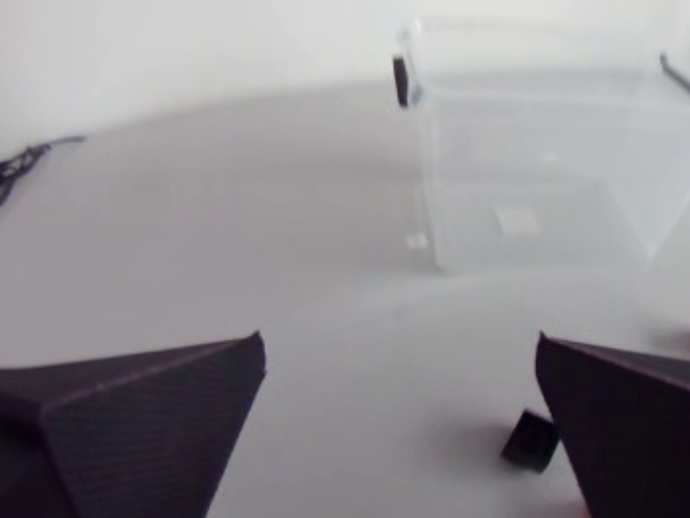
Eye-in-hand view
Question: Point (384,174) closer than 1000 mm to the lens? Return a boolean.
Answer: true

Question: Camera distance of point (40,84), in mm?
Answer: Around 590 mm.

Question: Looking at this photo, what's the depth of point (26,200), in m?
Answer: Roughly 0.552 m from the viewpoint.

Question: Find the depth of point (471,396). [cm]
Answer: Estimated at 30.6 cm.

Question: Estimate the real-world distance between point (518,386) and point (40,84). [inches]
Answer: That's roughly 31.7 in.

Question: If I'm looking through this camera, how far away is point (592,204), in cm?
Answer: Its depth is about 32.9 cm.

